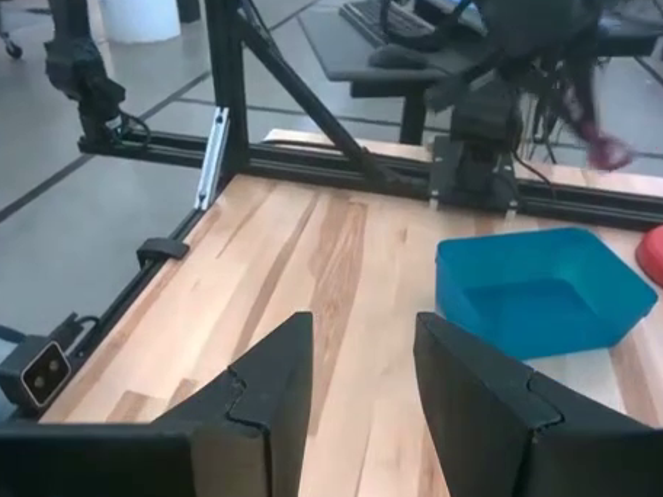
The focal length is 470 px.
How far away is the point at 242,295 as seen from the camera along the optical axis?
52.2 cm

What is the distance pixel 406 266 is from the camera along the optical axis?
0.571 meters

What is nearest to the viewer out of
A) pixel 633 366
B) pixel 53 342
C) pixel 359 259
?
pixel 53 342

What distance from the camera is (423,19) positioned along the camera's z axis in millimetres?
1109

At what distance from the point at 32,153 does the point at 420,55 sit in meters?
2.284

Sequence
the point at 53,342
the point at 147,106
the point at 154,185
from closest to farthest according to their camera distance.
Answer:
1. the point at 53,342
2. the point at 154,185
3. the point at 147,106

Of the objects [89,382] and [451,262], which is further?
[451,262]

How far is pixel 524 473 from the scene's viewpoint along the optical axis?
0.200 feet

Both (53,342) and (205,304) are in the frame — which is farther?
(205,304)

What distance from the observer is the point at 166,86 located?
304.9 cm

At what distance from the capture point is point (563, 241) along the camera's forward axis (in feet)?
1.765

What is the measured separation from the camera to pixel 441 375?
0.088 m

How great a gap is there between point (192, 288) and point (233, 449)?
50.6cm

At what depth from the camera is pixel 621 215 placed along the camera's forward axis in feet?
2.107

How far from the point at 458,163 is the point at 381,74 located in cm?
35.5

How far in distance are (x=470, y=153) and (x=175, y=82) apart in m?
2.933

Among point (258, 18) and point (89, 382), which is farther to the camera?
point (258, 18)

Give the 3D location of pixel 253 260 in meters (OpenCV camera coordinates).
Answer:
(-0.094, 0.015, 0.569)

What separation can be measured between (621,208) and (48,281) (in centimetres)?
175.6

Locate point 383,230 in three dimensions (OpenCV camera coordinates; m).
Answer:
(0.068, -0.024, 0.627)

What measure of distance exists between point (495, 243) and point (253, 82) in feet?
9.602

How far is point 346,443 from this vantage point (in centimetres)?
38.7

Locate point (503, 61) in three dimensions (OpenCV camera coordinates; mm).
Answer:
(130, -141, 359)
